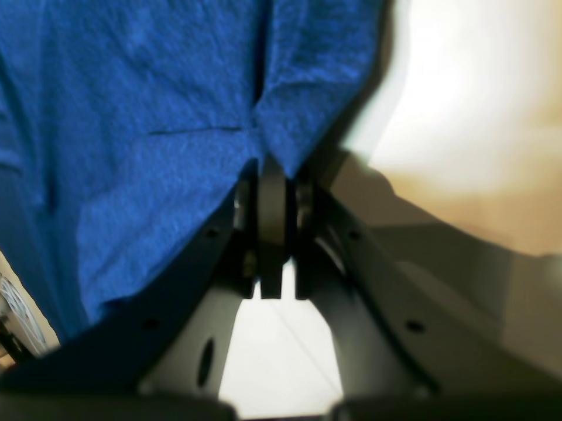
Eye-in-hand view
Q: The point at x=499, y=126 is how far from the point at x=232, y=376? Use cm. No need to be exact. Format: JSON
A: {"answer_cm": 19}
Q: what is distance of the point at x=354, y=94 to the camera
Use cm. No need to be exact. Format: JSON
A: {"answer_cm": 9}
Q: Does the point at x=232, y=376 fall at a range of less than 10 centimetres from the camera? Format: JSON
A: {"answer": false}
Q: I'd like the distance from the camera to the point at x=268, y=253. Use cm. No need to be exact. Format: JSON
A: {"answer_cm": 10}
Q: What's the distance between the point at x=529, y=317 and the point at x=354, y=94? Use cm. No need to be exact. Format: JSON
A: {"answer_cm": 8}
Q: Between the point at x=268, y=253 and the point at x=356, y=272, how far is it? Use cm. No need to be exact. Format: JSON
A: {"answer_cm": 3}
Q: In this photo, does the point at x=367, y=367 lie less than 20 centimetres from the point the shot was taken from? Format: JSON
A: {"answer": true}
